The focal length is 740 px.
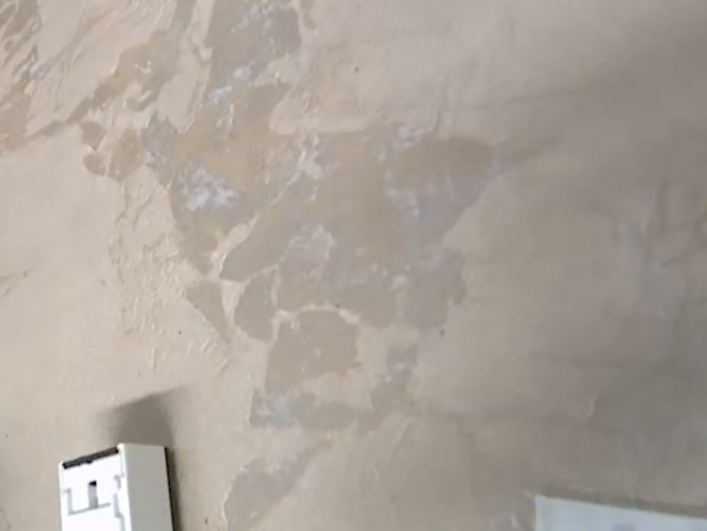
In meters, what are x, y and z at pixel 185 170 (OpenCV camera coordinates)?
(-0.057, -0.030, 0.246)

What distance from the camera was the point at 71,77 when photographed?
291 mm

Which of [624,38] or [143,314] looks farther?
[143,314]

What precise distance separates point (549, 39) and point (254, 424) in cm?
11.8

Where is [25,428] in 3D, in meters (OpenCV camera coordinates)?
(-0.123, 0.059, 0.262)

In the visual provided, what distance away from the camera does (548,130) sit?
0.625 ft

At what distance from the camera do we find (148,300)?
0.243 metres

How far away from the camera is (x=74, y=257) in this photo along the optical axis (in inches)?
10.49

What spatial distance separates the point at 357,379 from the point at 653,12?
10.1cm

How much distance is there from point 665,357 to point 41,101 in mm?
246

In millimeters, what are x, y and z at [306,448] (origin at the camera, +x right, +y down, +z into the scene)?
(-14, 45, 203)

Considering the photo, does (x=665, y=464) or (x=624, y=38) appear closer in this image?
(x=665, y=464)

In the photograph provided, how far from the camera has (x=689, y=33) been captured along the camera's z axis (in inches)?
7.11

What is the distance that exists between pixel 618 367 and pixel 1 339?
0.721 feet

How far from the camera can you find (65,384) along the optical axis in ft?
0.837

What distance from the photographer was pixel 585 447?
6.82 inches

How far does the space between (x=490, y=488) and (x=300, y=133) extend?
0.104 meters

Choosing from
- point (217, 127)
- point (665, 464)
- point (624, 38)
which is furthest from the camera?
point (217, 127)

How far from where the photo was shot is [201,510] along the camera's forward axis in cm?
21.5

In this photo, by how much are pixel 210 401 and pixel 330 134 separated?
0.268 feet

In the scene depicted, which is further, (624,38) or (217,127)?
(217,127)

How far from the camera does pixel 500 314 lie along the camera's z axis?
187 mm

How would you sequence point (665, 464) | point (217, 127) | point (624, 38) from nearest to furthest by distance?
point (665, 464)
point (624, 38)
point (217, 127)
